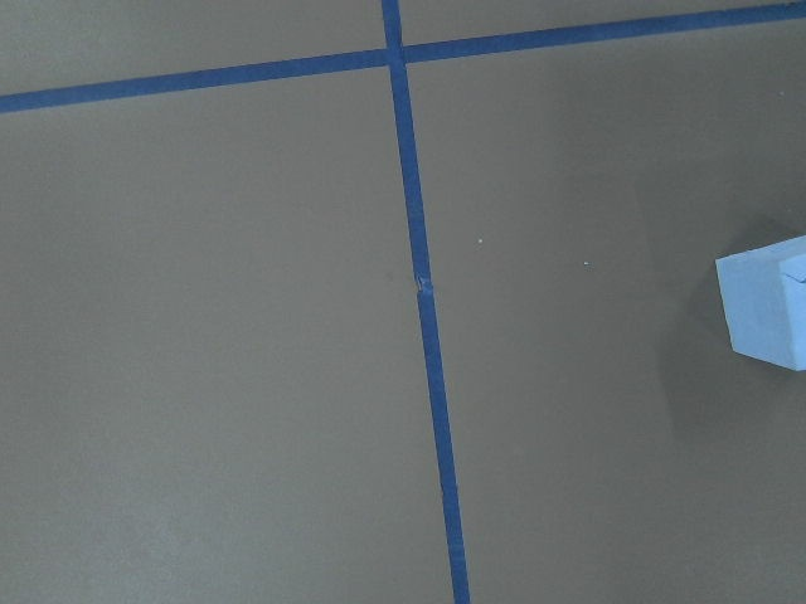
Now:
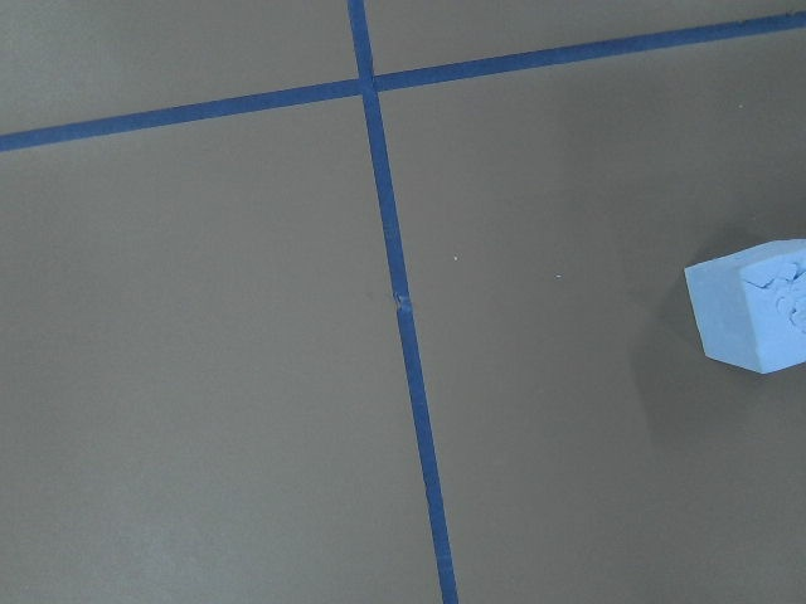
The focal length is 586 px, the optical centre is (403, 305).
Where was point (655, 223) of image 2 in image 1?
[688, 211]
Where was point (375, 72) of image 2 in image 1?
[404, 42]
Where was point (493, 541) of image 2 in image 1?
[506, 532]
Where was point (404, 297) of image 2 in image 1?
[426, 279]
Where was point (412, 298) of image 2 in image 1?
[433, 281]
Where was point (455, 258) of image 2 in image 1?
[479, 241]
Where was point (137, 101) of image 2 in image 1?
[153, 64]
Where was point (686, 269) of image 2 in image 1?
[718, 261]
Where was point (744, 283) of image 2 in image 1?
[784, 277]
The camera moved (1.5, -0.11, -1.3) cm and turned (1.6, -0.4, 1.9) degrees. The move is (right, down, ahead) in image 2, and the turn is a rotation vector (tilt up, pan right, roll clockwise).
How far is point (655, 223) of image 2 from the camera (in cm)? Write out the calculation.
Match in image 1: (688, 211)
Lens distortion: small
Corrected for the turn = (688, 211) rotated by (-1.6, 0.4, -1.9) degrees = (689, 218)
Shift in x = 689 - 655 = 34 px
Pixels from centre = 689 - 403 = 286 px
Depth = (focal length × move right - pixels from centre × move ahead) / shift = (586 × 1.5 - 286 × (-1.3)) / 34 = (879 - (-371.8)) / 34 = 1250.8 / 34 = 36.8 cm
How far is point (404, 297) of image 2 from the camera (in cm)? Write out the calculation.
Match in image 1: (426, 279)
Lens distortion: small
Corrected for the turn = (426, 279) rotated by (-1.6, 0.4, -1.9) degrees = (429, 295)
Shift in x = 429 - 404 = 25 px
Pixels from centre = 429 - 403 = 26 px
Depth = (focal length × move right - pixels from centre × move ahead) / shift = (586 × 1.5 - 26 × (-1.3)) / 25 = (879 - (-33.8)) / 25 = 912.8 / 25 = 36.5 cm
